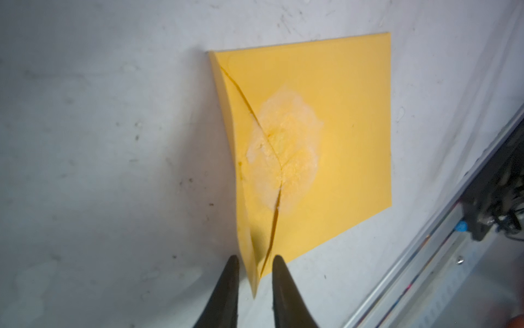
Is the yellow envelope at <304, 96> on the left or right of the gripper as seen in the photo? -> right
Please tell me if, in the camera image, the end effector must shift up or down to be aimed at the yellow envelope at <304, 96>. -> up
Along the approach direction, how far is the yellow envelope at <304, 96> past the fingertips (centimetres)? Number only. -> 3.5
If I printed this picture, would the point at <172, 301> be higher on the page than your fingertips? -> no
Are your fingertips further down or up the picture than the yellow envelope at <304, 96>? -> down
